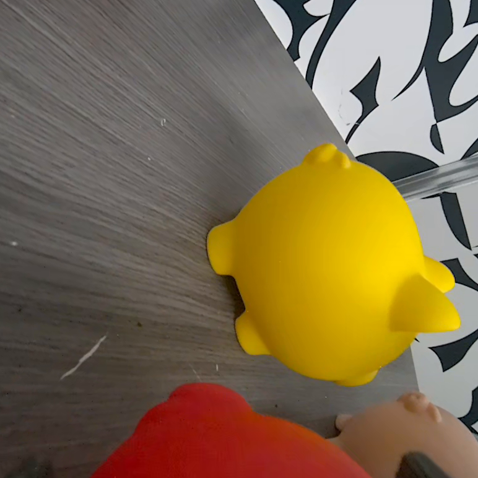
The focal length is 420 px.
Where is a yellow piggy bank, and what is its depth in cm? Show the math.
Location: (344, 290)
Edge pixels: (266, 185), (382, 365)
Span in the image = sqrt((382 - 266)^2 + (365 - 185)^2) = 214 px
True span: about 10.3 cm
Depth = focal length * true span / span in the image = 420 * 10.3 / 214 = 20.2 cm
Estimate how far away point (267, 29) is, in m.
0.435
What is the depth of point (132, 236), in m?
0.183
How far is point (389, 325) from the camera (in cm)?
19.6
